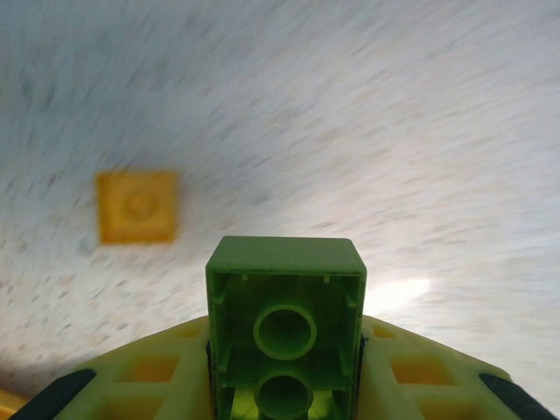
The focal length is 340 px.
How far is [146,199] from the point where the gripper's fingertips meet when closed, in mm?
87

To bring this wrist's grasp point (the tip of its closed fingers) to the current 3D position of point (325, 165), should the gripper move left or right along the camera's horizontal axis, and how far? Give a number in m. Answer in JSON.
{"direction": "right", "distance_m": 0.020}

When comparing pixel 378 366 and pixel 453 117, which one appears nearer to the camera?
pixel 378 366

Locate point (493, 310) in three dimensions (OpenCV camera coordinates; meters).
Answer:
(0.119, 0.056, 0.188)

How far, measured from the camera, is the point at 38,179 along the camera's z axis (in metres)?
0.146

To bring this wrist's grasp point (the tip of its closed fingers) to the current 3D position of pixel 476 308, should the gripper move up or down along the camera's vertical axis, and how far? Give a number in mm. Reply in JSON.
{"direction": "down", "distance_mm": 20}

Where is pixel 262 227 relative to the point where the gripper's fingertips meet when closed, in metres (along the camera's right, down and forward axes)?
(-0.010, -0.025, 0.070)

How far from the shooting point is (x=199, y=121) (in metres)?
0.154

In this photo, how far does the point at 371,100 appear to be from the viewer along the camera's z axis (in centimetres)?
16.4

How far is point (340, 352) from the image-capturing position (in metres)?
0.078

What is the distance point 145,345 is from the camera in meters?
0.072

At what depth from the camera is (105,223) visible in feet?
0.462

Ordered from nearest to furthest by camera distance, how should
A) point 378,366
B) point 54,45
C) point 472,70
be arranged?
point 378,366
point 54,45
point 472,70

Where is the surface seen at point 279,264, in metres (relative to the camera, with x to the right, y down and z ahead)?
(0.000, 0.011, 0.069)

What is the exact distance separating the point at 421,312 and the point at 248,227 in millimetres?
103

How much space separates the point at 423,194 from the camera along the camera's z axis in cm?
17.4

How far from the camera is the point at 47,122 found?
144mm

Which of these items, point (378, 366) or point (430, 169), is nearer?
point (378, 366)

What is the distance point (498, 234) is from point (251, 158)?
139 millimetres

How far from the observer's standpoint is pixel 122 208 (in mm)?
142

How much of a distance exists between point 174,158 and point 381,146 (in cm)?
9.9

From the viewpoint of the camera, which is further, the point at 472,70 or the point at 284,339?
the point at 472,70

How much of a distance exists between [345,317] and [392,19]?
149 millimetres

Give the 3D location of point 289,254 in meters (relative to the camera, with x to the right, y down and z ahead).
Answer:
(0.002, 0.010, 0.074)

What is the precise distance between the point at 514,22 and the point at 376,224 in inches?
4.90

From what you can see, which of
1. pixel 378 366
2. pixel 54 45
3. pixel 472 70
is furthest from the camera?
pixel 472 70
